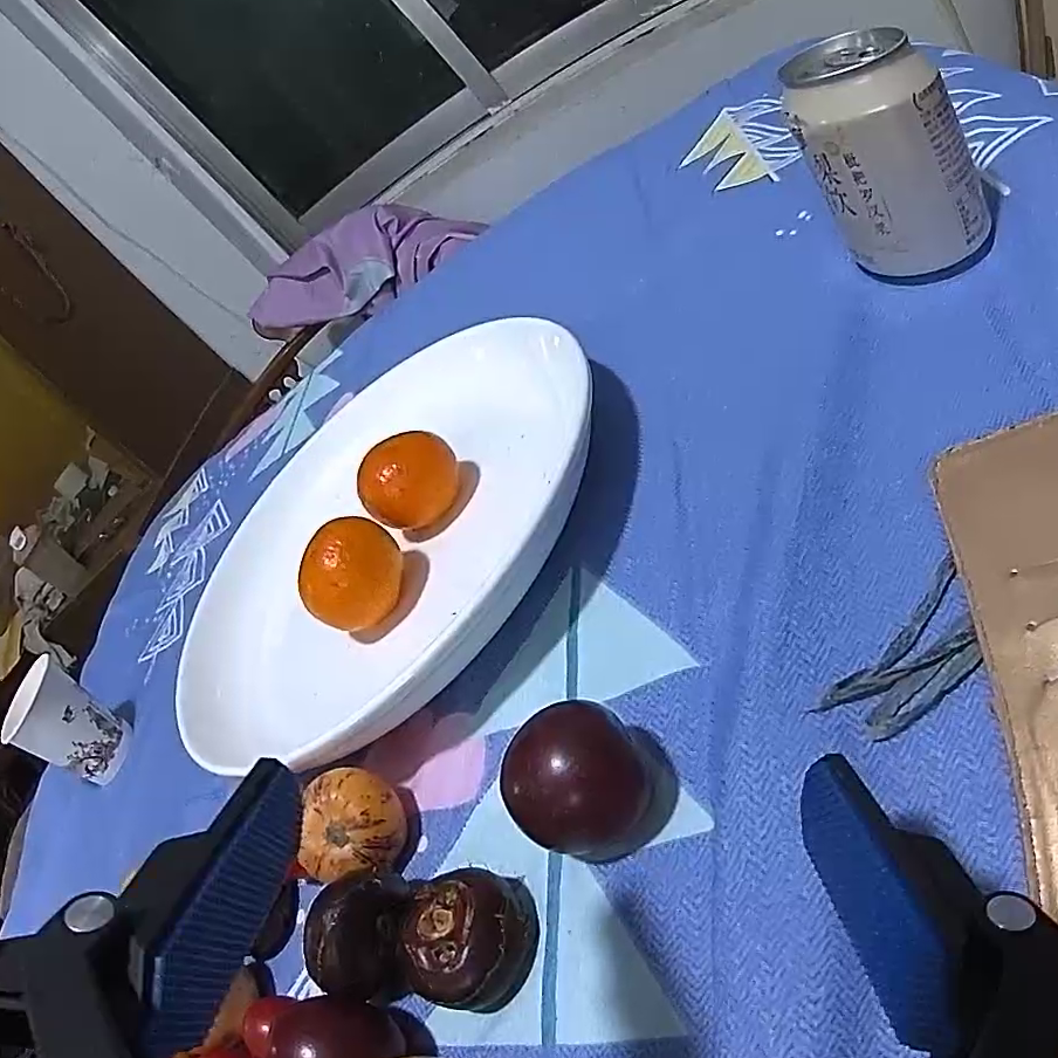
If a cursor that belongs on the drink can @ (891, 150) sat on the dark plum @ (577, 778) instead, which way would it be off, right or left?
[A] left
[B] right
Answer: A
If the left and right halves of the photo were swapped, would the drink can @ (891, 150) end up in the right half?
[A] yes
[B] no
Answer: B
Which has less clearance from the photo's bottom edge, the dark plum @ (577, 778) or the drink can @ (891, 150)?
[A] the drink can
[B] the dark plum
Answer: B
